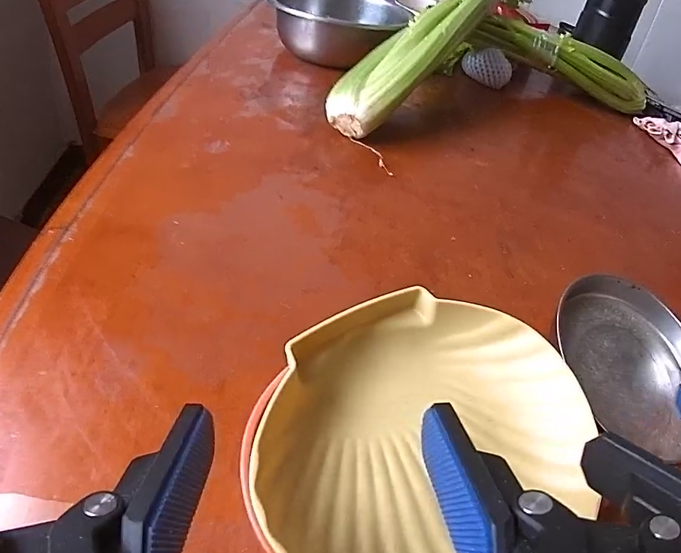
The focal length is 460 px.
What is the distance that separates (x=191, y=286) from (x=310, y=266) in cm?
6.9

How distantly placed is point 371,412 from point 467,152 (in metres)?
0.28

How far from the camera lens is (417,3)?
0.57 m

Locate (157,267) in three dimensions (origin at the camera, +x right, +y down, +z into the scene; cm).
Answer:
(-10.3, -0.6, 24.5)

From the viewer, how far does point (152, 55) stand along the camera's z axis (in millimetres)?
1099

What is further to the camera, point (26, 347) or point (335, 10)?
point (335, 10)

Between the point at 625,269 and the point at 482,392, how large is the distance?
0.22 metres

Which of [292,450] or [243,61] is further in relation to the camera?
[243,61]

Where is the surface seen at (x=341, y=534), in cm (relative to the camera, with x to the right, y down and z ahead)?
(0.1, 9.3, 14.8)

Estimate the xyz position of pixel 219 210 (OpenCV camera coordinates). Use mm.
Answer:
(-76, -42, 285)

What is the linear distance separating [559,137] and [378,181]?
276mm

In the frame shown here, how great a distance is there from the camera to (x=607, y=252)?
0.34 meters

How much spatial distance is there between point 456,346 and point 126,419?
156mm

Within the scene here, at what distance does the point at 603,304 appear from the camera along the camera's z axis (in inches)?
11.22

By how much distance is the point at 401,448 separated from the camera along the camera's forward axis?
180 millimetres

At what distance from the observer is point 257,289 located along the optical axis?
0.814 ft

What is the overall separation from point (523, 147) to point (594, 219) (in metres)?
0.11

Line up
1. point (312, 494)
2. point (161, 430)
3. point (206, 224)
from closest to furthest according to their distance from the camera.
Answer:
point (312, 494), point (161, 430), point (206, 224)

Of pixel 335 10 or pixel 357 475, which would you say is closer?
pixel 357 475

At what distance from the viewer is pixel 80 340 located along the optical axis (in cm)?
20.5

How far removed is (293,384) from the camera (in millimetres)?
175

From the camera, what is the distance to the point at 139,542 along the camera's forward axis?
0.218 feet

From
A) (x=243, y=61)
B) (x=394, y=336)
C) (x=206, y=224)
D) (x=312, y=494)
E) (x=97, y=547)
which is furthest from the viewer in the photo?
(x=243, y=61)
